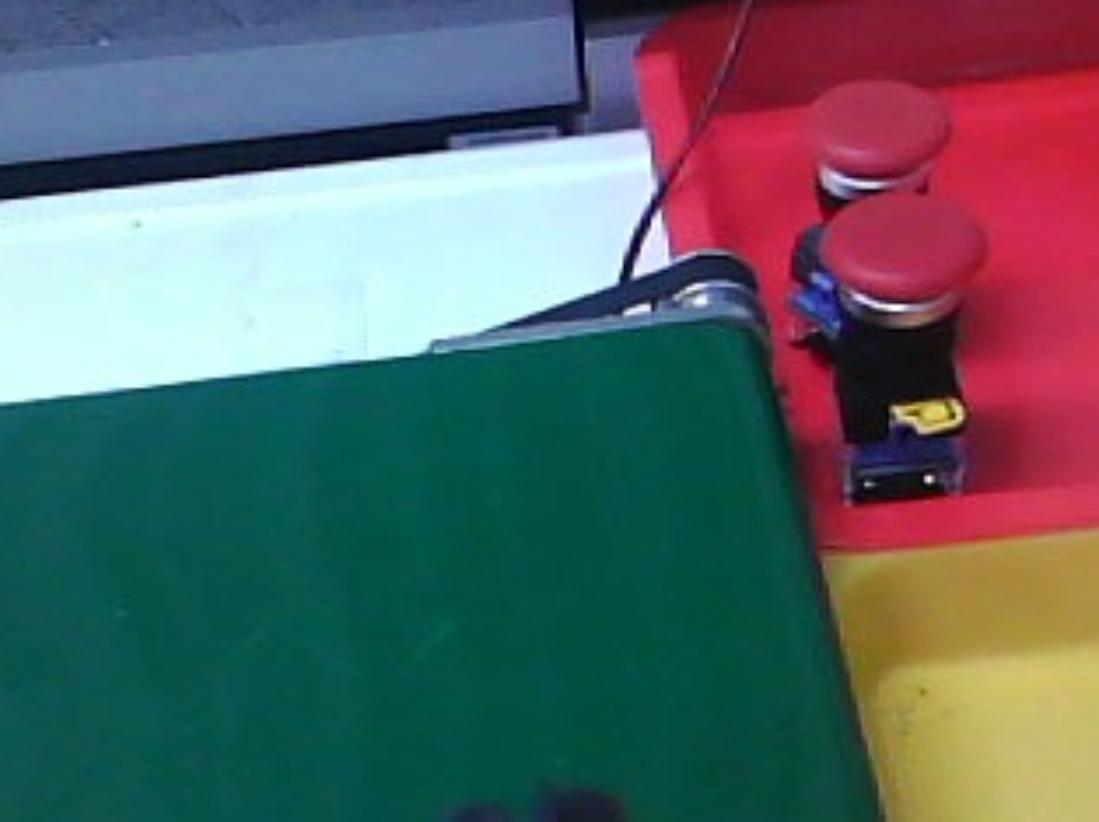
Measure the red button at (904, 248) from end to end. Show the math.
True size ≈ 3.7 cm
Edge pixels: (820, 248), (985, 248)
Size in the image = 985 - 820 = 165 px
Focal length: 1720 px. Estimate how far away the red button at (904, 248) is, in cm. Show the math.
Distance from the camera = focal length × true size / size in the image = 1720 × 3.7 / 165 = 38.6 cm
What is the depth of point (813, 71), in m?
0.581
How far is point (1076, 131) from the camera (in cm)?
55.8
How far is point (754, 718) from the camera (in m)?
0.317
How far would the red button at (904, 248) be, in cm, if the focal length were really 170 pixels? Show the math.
Distance from the camera = focal length × true size / size in the image = 170 × 3.7 / 165 = 3.8 cm
